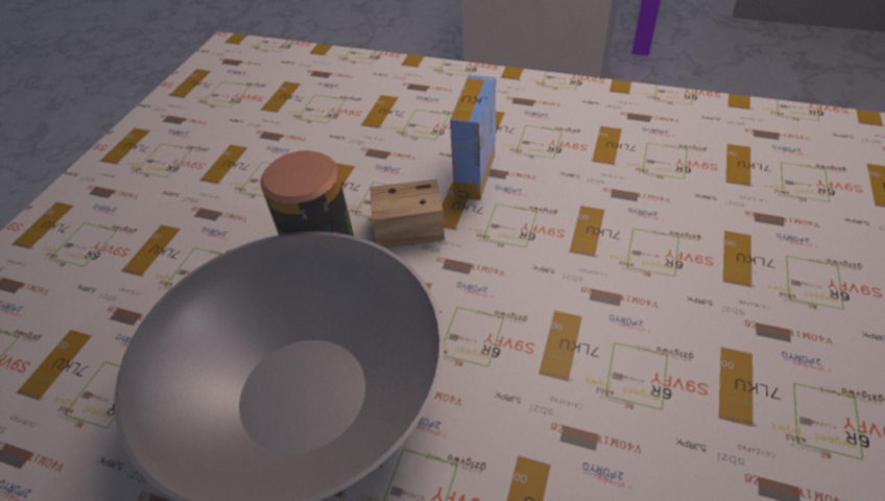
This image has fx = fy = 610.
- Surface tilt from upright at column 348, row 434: 56°
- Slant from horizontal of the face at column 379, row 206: 0°
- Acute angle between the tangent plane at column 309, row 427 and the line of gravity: 90°
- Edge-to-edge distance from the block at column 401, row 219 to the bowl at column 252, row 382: 2.3 in
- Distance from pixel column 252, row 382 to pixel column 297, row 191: 7.0 in
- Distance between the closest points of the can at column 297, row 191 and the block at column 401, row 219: 0.9 in
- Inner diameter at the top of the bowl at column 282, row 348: 9.9 in
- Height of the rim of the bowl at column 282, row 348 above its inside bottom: 2.8 in
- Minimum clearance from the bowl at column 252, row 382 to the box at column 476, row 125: 6.0 in
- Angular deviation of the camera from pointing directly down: 42°
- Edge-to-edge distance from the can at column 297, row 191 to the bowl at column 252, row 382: 0.2 in
